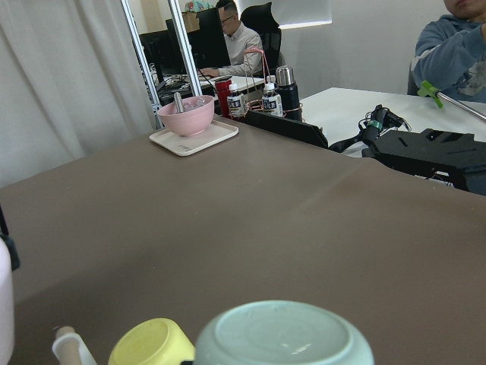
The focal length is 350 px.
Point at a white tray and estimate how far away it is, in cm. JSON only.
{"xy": [183, 146], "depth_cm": 111.8}
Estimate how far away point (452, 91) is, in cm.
131.6
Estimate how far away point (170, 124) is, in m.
1.153
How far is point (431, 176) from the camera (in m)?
0.688
